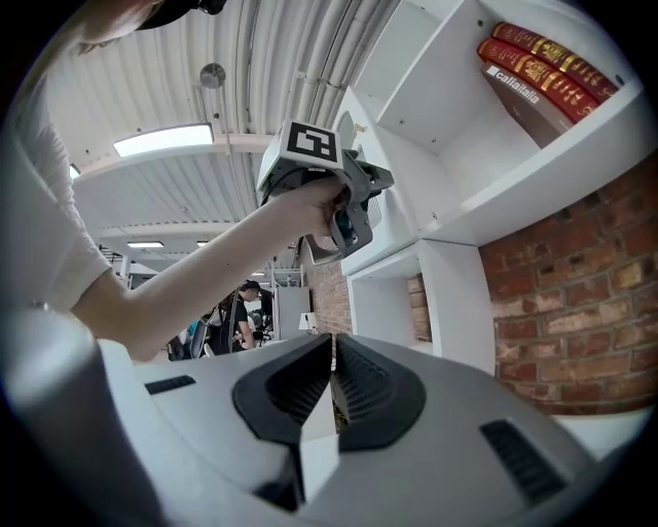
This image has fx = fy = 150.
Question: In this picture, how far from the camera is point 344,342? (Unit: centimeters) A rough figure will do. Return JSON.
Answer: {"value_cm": 9}

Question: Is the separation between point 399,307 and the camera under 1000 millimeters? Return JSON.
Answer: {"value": true}

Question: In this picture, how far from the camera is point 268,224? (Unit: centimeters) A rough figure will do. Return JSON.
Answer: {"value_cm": 16}

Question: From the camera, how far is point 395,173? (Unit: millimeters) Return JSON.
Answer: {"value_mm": 253}

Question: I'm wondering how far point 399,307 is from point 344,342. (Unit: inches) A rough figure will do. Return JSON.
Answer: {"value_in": 18}

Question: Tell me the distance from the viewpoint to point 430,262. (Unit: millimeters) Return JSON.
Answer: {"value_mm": 210}

